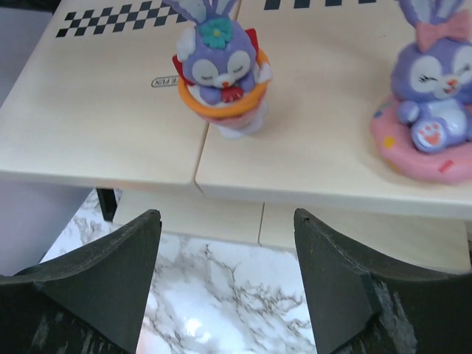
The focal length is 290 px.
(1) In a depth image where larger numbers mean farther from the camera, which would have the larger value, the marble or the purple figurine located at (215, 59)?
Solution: the marble
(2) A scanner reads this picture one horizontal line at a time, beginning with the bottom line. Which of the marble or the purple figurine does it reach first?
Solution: the marble
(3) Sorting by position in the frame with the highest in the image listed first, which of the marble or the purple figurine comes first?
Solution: the purple figurine
